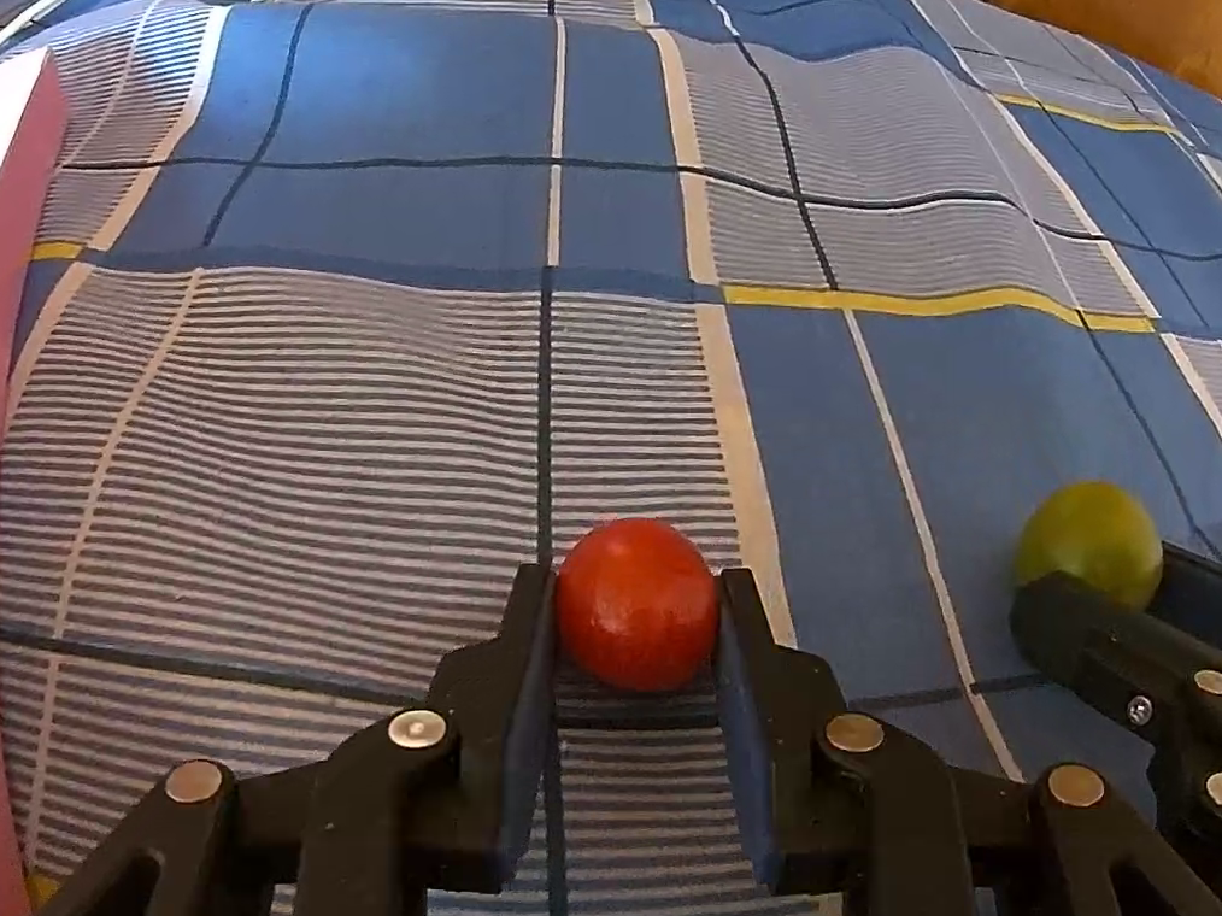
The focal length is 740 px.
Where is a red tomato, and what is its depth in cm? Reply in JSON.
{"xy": [633, 585], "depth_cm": 10.6}
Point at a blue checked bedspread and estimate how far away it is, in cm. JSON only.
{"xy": [806, 258], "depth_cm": 20.2}
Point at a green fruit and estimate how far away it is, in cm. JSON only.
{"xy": [1088, 530], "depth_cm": 12.1}
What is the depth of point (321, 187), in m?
0.192
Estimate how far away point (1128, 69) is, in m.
0.387
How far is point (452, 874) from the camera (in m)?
0.063
